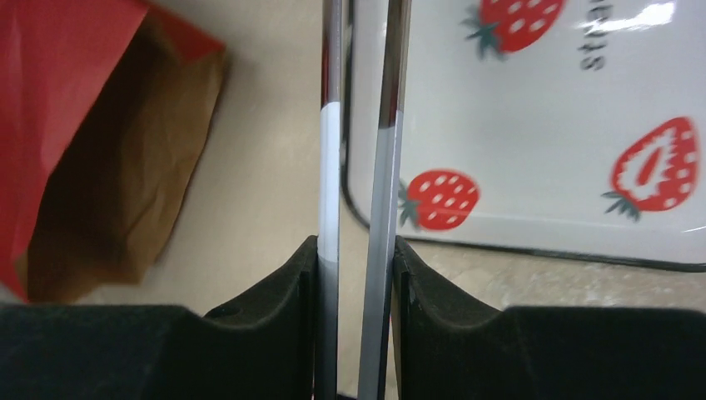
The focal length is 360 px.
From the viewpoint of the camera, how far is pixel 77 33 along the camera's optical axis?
21.7 cm

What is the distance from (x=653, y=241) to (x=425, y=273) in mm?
215

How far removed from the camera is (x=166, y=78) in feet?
1.001

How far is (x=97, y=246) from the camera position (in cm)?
34.1

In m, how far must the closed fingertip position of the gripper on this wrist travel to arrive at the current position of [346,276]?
0.155

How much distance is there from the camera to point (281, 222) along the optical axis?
309mm

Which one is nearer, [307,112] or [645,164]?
[645,164]

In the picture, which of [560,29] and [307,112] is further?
[307,112]

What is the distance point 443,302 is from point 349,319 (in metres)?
0.237

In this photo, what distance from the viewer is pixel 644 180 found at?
22.8cm

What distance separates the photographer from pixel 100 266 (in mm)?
317

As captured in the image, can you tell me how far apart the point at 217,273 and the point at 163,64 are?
0.622 ft

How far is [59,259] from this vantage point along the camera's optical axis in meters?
0.286

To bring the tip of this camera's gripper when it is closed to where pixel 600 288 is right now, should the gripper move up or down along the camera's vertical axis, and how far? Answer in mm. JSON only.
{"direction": "down", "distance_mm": 42}

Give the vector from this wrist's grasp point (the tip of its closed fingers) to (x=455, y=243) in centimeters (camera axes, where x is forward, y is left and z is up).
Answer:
(12.0, -7.3, -1.3)

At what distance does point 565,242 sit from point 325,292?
20.1 centimetres

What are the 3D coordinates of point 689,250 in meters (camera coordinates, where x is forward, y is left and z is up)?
(0.225, -0.209, -0.029)

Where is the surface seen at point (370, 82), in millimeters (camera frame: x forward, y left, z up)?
(268, -8, 91)

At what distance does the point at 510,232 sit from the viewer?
25.5 centimetres

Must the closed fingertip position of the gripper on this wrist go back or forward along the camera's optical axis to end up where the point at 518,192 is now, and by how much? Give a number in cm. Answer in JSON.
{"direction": "forward", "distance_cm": 10.1}

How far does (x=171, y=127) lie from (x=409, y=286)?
0.292 m

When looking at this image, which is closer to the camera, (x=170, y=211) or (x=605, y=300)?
(x=605, y=300)

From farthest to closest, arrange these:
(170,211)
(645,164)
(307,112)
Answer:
(170,211) > (307,112) > (645,164)

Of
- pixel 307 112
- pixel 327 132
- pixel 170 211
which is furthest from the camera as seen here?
pixel 170 211

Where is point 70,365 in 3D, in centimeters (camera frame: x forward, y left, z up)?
(3.1, 2.5, -1.4)

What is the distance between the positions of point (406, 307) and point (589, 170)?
0.218m

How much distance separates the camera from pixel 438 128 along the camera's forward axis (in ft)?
0.854
